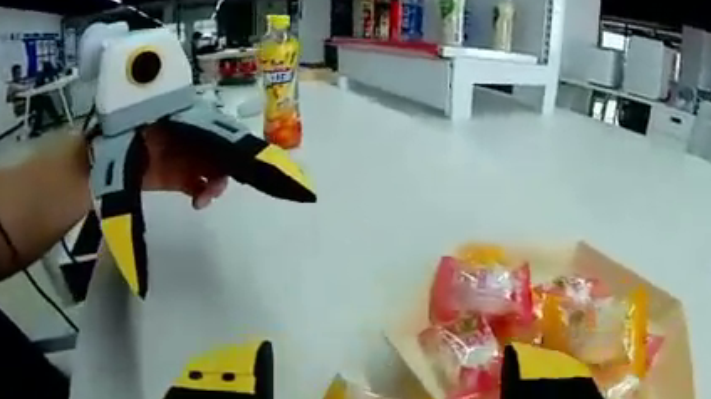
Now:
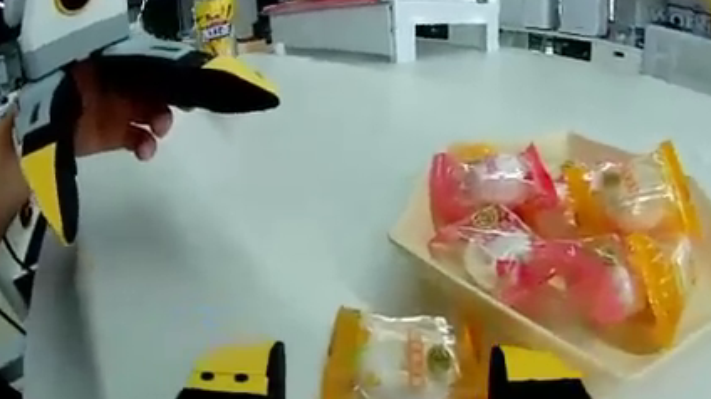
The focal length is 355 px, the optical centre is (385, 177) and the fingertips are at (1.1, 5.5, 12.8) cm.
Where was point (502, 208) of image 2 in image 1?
[482, 319]
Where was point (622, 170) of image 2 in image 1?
[588, 310]
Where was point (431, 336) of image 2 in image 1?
out of view
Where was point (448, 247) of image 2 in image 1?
[432, 342]
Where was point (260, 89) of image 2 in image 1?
[302, 187]
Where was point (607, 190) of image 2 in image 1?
[570, 326]
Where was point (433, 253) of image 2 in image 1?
[418, 346]
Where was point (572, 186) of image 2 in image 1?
[546, 313]
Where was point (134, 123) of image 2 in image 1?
[194, 174]
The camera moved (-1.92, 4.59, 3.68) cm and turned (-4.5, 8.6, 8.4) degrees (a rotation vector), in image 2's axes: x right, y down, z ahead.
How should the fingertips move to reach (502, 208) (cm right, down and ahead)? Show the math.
Match in image 1: (482, 319)
Lens distortion: too large to triangulate
Depth by eye ≈ 16.6 cm
Right of the camera ≈ 5.7 cm
Down from the camera ≈ 1.5 cm
From the fingertips = (right, down, depth) − fingertips = (5.7, 1.5, 16.6) − (1.1, 5.5, 12.8) = (4.6, -4.0, 3.8) cm
Between the fingers? no
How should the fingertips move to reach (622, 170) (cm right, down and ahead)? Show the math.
Match in image 1: (588, 310)
Lens distortion: large, but it mostly cancels out here
Corrected for the turn = (588, 310) rotated by (4.5, -8.6, -8.4) degrees = (532, 247)
Parallax in x = 532 − 622 = -90 px
Pixels from centre = 532 − 385 = 147 px
Depth = (focal length × move right − pixels from centre × move ahead) ÷ parallax = (355 × (-1.92) − 147 × 3.68) ÷ (-90) = (-681.6 − 540.96) ÷ (-90) = -1222.56 ÷ (-90) = 13.6 cm
Right of the camera ≈ 10.8 cm
Down from the camera ≈ -0.3 cm
From the fingertips = (right, down, depth) − fingertips = (10.8, -0.3, 13.6) − (1.1, 5.5, 12.8) = (9.7, -5.8, 0.8) cm
Between the fingers? no
